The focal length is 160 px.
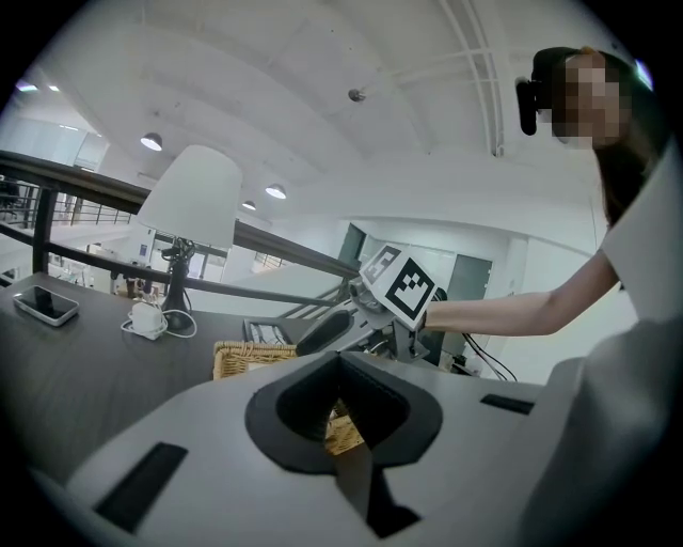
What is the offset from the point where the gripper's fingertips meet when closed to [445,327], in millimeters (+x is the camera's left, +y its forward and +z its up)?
(-147, 95, -26)

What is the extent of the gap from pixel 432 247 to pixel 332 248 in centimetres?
252.9

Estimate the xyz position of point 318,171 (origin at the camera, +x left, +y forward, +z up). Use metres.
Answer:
(0.559, 3.843, 2.708)

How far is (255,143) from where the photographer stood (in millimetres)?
2990

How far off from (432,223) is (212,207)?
270.8 centimetres

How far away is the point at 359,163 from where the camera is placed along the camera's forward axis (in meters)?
3.30

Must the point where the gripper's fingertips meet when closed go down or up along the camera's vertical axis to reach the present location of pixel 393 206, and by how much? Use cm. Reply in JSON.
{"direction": "up", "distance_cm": 120.8}

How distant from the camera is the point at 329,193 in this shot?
3773 mm

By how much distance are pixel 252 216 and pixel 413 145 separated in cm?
576.7

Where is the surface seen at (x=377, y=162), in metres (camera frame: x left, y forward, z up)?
(-0.791, 2.958, 2.327)

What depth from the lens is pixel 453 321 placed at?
202 mm

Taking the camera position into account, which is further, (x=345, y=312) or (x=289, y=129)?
(x=289, y=129)

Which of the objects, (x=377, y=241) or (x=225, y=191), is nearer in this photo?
(x=225, y=191)

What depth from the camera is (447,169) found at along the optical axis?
201.8 cm

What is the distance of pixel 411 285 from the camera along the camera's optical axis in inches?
6.41

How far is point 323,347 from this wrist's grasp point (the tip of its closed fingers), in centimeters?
8.7

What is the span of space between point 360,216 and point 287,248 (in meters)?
2.75

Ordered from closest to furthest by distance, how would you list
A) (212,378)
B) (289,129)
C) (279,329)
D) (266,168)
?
(212,378) < (279,329) < (289,129) < (266,168)

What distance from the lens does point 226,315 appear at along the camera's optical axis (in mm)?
395

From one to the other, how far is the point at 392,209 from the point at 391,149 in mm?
1329

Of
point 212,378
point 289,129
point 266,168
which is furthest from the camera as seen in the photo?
point 266,168

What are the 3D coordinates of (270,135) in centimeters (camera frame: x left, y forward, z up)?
(151.5, 273.2, 303.9)

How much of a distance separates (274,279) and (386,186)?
2542 mm

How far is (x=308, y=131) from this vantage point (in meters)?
2.59

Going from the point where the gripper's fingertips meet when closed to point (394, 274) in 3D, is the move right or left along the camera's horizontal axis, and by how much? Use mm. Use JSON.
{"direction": "right", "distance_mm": 47}

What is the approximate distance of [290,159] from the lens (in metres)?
3.51

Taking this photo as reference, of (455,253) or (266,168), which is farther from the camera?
(266,168)
